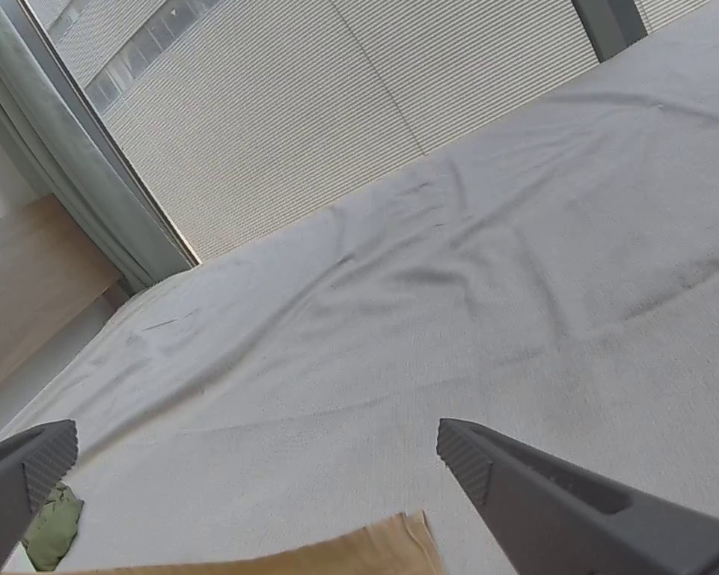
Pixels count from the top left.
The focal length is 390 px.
### Next: pixel (195, 363) or pixel (198, 260), which is closer to the camera?
Between pixel (195, 363) and pixel (198, 260), the one that comes first in depth is pixel (195, 363).

### which one closer to camera, pixel (316, 52) or pixel (505, 255)?
Of pixel (316, 52) and pixel (505, 255), nearest the camera position is pixel (505, 255).

### What's the z-distance of pixel (93, 132) from the camera? Report lengths in mm.
Relative to the camera, pixel (93, 132) sits at a depth of 976 mm.

### What's the z-distance of pixel (398, 69) from the camera? Report lengths in mm.
The camera depth at pixel (398, 69) is 890 mm.

### please estimate depth for pixel (236, 528)
Report lengths in mm.
The picture puts pixel (236, 528) at a depth of 261 mm.

